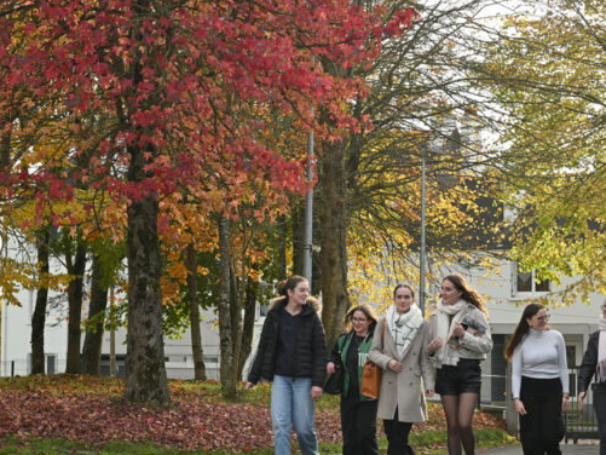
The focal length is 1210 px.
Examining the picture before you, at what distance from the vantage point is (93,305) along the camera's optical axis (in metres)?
37.9

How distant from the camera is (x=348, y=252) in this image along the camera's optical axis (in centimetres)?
3150

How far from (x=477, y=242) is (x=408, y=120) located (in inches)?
377

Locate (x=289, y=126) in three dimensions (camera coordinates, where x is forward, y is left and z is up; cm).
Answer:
(2325, 26, 194)

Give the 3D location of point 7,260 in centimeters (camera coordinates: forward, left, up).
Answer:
(2521, 615, -69)

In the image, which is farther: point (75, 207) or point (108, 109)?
point (75, 207)

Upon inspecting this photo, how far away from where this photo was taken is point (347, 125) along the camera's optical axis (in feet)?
53.9

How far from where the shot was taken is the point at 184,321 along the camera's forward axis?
44320 mm

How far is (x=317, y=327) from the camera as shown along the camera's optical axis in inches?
462

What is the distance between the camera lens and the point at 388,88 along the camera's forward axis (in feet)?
78.5

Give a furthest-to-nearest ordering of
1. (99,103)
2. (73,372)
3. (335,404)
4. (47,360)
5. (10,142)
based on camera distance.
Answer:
(47,360), (73,372), (335,404), (10,142), (99,103)

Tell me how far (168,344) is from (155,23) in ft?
173

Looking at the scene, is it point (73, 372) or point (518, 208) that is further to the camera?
point (73, 372)

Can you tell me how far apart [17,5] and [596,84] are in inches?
488

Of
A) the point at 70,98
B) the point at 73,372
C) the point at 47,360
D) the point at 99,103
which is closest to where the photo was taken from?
the point at 70,98

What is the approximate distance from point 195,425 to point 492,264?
740 inches

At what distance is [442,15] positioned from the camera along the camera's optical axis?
23233 millimetres

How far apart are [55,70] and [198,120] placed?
8.31 ft

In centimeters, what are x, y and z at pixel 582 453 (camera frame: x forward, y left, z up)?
(1958, -454, -367)

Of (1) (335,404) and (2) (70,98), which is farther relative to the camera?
(1) (335,404)

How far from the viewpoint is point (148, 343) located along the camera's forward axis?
654 inches

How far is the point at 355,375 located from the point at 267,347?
881mm

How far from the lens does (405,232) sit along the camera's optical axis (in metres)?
28.5
